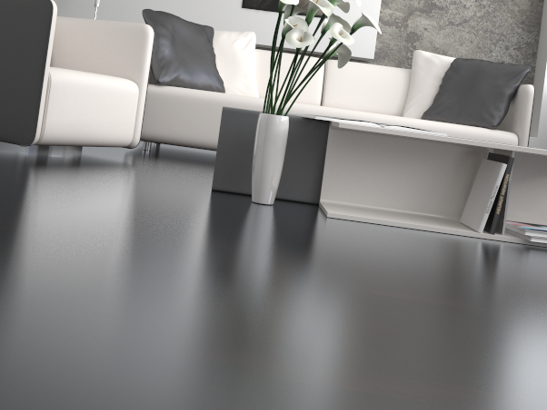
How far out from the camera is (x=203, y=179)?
11.0 ft

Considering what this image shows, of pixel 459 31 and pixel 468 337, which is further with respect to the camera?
pixel 459 31

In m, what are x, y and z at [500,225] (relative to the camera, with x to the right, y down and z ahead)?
(0.76, 0.06, 2.77)

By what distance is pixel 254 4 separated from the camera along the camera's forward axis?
22.2 feet

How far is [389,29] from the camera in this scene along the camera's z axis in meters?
7.06

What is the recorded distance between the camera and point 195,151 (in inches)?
197

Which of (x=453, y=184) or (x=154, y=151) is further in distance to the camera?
(x=154, y=151)

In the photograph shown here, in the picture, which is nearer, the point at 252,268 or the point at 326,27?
the point at 252,268

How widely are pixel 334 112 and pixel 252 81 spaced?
27.5 inches

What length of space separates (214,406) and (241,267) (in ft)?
2.53

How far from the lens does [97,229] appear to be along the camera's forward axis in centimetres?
185

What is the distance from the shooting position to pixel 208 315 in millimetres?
1275

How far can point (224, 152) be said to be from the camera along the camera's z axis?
9.73 ft

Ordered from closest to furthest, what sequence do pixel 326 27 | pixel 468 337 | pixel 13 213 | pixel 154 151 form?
pixel 468 337 < pixel 13 213 < pixel 326 27 < pixel 154 151

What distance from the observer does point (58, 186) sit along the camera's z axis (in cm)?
250

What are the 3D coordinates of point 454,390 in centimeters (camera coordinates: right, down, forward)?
(23, 24, 110)

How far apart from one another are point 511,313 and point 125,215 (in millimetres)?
1002

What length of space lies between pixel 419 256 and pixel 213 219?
1.88 ft

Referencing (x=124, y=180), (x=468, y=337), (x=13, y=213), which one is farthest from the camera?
(x=124, y=180)

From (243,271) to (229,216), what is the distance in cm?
76

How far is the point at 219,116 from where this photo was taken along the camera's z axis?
444 cm

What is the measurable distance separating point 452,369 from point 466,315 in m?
0.37

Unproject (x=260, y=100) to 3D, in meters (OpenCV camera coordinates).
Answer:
(-0.07, -0.59, 4.46)
